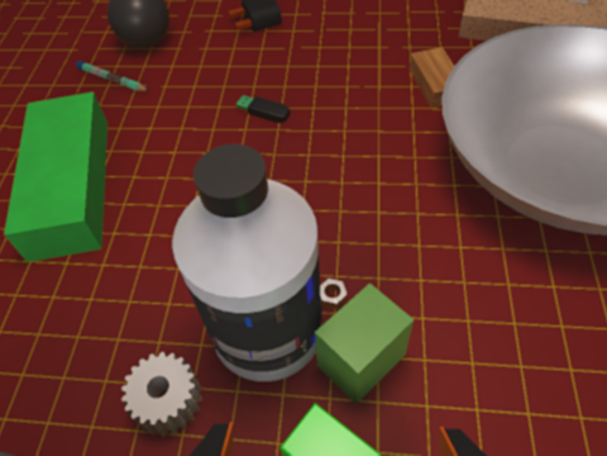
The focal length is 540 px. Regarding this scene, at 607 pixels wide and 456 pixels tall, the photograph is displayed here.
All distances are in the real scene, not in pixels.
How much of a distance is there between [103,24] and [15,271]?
296 mm

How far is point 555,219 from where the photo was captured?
0.324m

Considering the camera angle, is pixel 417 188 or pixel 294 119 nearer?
pixel 417 188

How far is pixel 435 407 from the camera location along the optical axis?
0.309 meters

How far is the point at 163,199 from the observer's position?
41.0 centimetres

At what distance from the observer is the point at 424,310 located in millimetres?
345

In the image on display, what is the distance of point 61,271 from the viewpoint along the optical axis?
376mm

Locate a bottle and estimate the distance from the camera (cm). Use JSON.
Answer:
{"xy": [251, 265], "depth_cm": 23.6}

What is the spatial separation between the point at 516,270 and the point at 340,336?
141mm

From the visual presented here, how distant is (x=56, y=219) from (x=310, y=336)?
0.190 m

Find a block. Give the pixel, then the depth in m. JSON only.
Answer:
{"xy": [363, 342], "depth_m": 0.284}

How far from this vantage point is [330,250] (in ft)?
1.231

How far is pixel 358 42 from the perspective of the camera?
50.9 centimetres

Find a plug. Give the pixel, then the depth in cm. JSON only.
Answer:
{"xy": [264, 109], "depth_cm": 44.9}

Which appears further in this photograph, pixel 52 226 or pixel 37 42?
pixel 37 42

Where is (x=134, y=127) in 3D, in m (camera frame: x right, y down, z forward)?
(-0.144, -0.086, 0.459)

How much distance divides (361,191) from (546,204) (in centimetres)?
12.7

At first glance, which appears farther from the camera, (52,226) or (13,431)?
(52,226)

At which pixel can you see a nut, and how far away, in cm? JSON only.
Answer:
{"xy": [333, 286], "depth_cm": 35.3}

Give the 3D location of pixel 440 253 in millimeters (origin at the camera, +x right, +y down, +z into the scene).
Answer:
(92, 17, 369)

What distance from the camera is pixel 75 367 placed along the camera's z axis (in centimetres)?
33.3

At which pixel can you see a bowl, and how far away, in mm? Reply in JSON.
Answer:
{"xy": [576, 127], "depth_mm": 425}

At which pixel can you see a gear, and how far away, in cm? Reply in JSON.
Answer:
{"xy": [154, 385], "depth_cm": 31.0}
